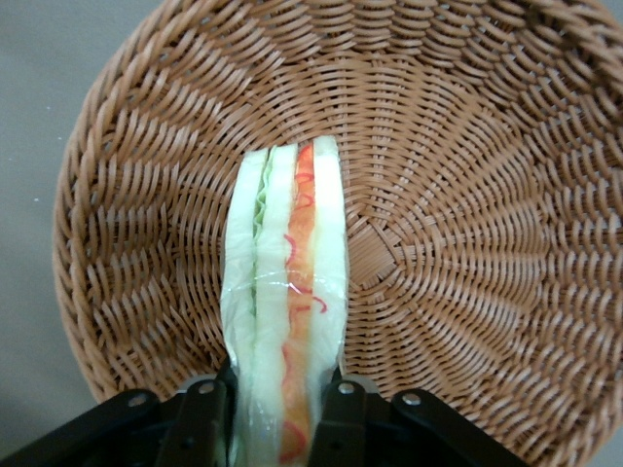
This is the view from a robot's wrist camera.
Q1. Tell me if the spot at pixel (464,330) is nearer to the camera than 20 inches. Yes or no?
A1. Yes.

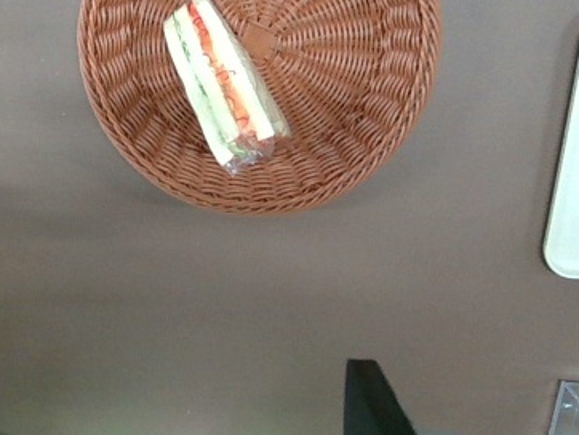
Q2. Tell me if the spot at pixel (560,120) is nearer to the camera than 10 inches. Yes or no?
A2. No.

